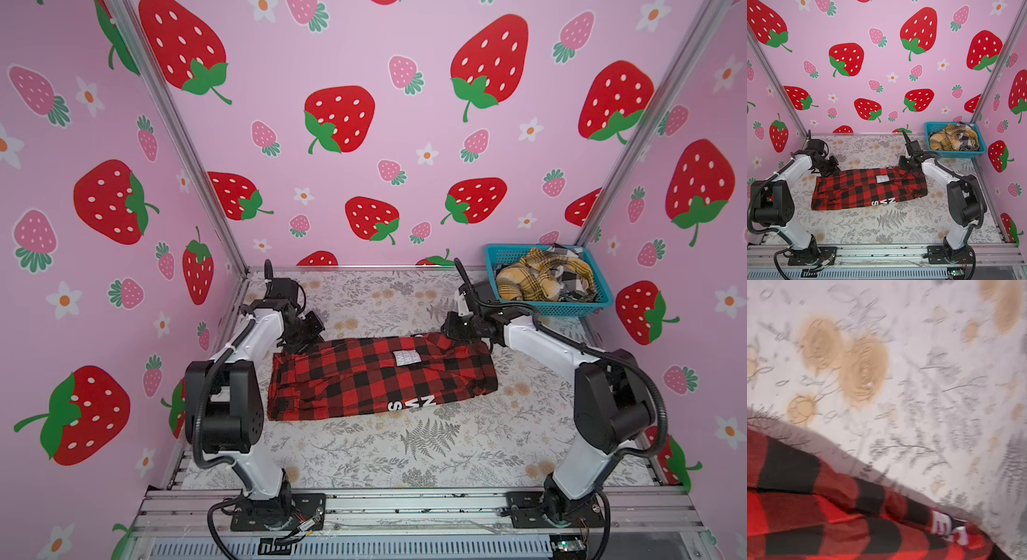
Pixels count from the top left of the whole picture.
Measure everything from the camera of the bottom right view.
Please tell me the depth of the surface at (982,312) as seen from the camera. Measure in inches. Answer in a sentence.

Along the camera's viewing axis, the surface at (982,312) is 11.8 in out.

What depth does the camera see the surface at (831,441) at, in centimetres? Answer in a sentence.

The surface at (831,441) has a depth from the camera of 20.1 cm.

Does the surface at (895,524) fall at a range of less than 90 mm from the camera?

No.

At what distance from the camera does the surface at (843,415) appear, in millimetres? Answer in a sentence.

Measured from the camera, the surface at (843,415) is 206 mm away.

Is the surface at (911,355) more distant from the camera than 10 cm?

Yes.

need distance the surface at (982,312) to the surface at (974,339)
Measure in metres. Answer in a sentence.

In the real scene, the surface at (982,312) and the surface at (974,339) are separated by 0.020 m, point to point.

